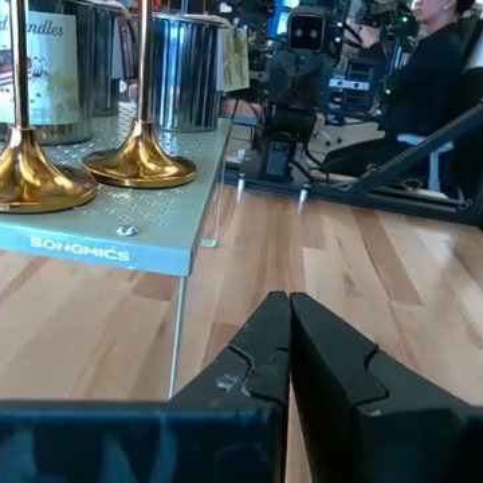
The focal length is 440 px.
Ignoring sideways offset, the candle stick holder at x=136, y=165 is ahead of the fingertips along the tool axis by 153 mm.
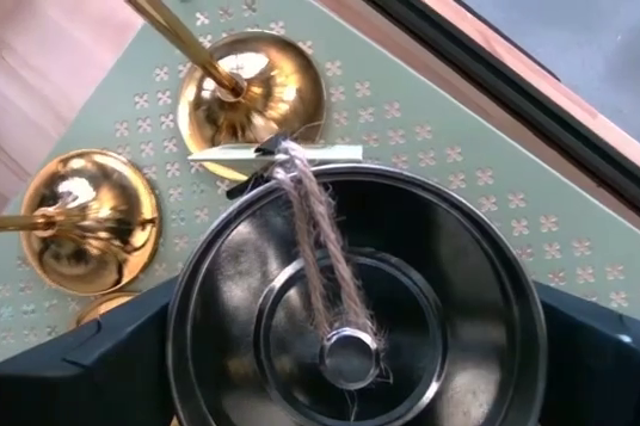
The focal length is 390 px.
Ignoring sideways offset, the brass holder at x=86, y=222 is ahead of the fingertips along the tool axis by 57 mm.
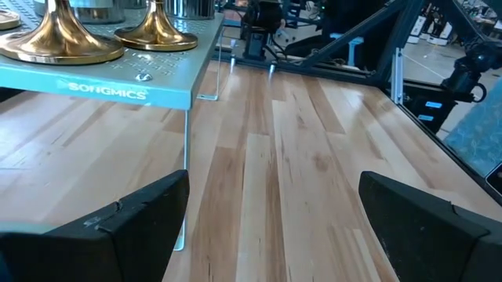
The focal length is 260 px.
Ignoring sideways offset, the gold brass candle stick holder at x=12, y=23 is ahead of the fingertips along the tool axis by 109 mm.
